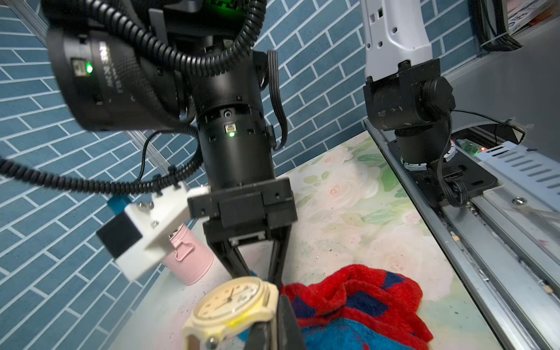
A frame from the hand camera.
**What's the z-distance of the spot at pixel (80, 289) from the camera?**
49.6 cm

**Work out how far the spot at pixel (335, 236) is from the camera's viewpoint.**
31.7 cm

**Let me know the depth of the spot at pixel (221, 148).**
13.8 cm

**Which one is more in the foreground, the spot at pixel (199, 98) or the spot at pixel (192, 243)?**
The spot at pixel (199, 98)

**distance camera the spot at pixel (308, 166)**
57.5 cm

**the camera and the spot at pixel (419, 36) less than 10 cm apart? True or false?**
False

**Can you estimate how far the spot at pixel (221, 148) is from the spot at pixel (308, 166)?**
46.0 cm

